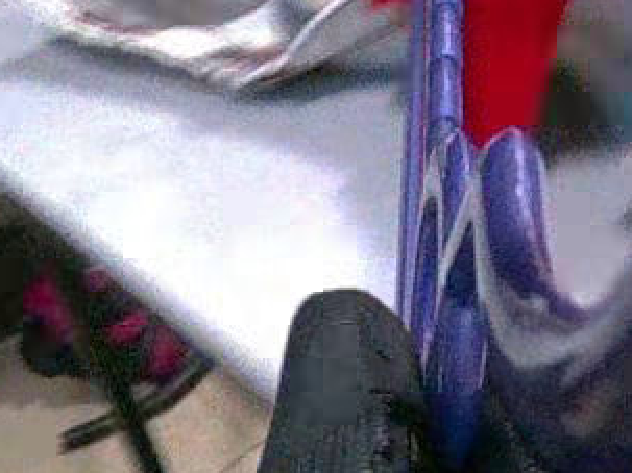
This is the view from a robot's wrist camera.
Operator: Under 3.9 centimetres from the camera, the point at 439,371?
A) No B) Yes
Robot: A)
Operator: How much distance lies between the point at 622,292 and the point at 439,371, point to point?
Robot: 2.2 centimetres
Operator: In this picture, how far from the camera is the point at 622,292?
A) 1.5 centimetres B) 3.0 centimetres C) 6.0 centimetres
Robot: C)
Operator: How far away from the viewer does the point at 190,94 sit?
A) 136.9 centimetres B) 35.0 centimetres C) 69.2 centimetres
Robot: B)
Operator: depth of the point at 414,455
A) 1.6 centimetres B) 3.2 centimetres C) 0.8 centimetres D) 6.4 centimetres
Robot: D)
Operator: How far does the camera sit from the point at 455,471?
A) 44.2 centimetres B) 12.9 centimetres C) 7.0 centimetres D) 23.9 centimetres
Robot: C)
